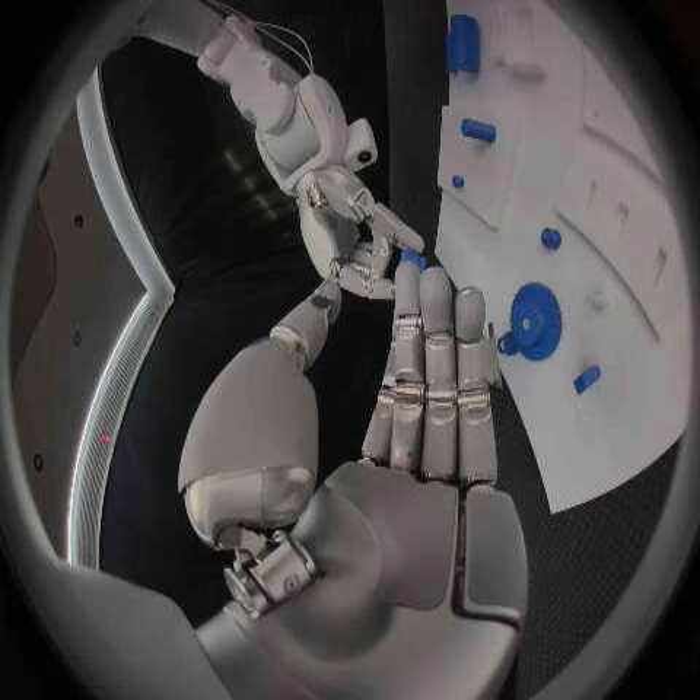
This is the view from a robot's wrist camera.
Depth-wise, which is further back, the surface at (490,269) or the surface at (432,229)?
the surface at (432,229)

Depth-wise, which is further back, the surface at (232,315) or the surface at (429,190)?
the surface at (232,315)

Depth-wise, which is further back, the surface at (511,369) or the surface at (518,286)?
the surface at (511,369)

Now find how far the surface at (511,369) is from the surface at (432,229).
28.4 cm

need distance the surface at (232,315) to the surface at (480,206)
119.8 cm

depth of the surface at (480,206)
19.1 cm

What is the true 3D distance from the surface at (490,269) to the surface at (518,286)?
5.2 cm

